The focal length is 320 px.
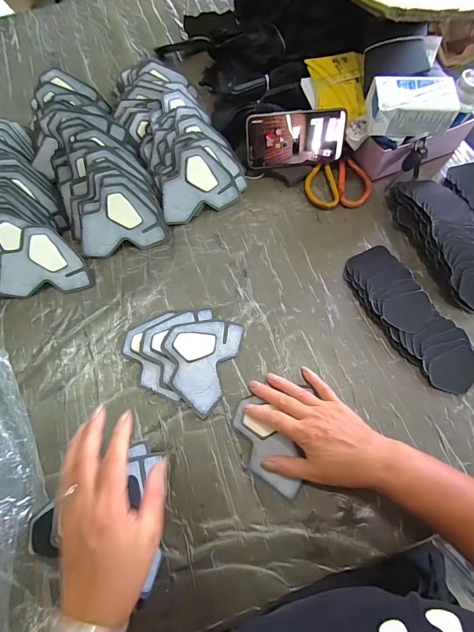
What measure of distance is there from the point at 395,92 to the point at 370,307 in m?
0.289

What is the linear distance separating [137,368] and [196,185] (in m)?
0.289

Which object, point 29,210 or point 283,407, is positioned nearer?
point 283,407

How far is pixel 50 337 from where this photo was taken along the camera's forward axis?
1.479 ft

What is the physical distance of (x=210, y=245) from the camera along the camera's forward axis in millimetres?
502

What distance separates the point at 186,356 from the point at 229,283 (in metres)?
0.127

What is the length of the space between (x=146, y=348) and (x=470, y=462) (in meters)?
0.417

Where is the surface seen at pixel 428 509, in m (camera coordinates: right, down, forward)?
(0.179, 0.180, 0.299)

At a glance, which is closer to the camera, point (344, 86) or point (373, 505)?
point (373, 505)

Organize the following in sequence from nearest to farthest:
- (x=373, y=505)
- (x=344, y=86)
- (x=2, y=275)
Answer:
1. (x=373, y=505)
2. (x=2, y=275)
3. (x=344, y=86)

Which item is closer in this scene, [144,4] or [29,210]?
[29,210]

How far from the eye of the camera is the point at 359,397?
0.407m

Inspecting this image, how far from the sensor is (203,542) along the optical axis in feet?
1.148

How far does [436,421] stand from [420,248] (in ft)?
0.800

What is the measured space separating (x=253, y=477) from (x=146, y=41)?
0.860 m

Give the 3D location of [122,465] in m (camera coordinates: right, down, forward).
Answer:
(-0.099, 0.129, 0.277)

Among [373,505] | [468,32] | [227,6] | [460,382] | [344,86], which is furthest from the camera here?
[227,6]

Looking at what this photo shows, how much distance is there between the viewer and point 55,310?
1.543 feet

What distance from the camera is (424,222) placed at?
0.459 metres

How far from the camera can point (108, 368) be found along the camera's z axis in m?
0.433

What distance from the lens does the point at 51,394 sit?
41.8cm

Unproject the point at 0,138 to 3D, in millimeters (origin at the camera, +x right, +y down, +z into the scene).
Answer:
(-389, -291, 528)

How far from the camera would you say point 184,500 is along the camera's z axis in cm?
36.7
